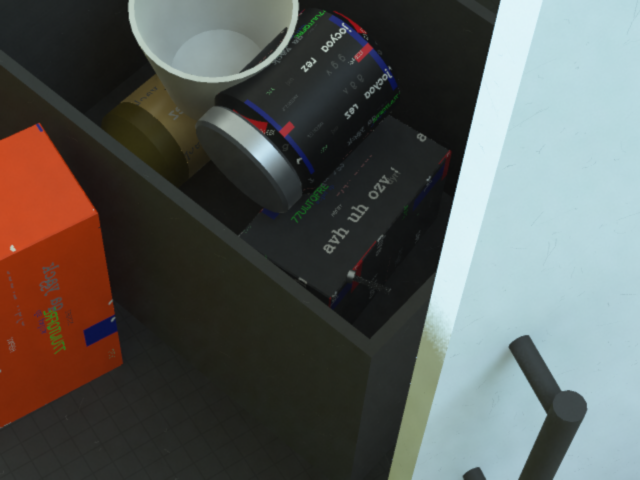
Between point (73, 243) and point (204, 160), the more distant from the lens is point (204, 160).
Measured in 3D, the distance from the cup at (208, 43) to point (246, 251) is 22 cm.
Measured from the camera, point (120, 307) is 83 cm away.
The cup at (208, 43) has a depth from the camera of 83 cm.
The jar at (300, 110) appears at a camera distance of 73 cm.
The estimated depth of the box at (358, 218) from the camera is 78 cm.
From the viewpoint of this photo, point (199, 292) is 73 cm away.
The camera sees point (50, 33) at a depth of 81 cm.
